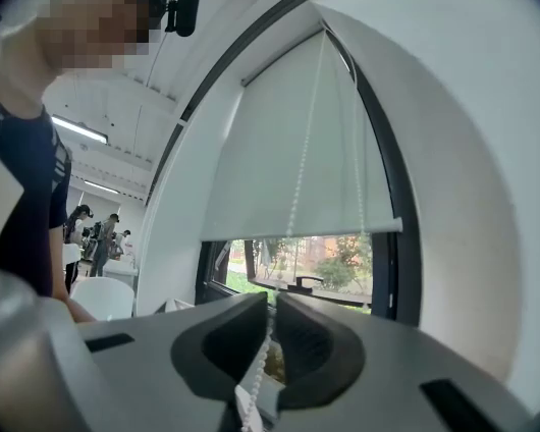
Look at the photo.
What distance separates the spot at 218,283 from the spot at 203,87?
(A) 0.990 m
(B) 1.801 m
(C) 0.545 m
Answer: (B)
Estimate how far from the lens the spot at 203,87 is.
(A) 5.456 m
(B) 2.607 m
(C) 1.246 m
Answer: (C)
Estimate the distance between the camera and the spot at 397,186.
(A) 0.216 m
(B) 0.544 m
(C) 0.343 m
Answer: (A)
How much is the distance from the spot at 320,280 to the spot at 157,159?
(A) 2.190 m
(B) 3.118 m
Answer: (B)
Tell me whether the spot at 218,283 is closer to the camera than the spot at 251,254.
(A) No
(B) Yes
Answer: (B)
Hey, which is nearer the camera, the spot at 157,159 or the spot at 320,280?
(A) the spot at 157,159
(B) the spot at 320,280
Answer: (B)
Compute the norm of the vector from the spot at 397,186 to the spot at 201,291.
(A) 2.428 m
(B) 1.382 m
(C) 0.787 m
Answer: (C)
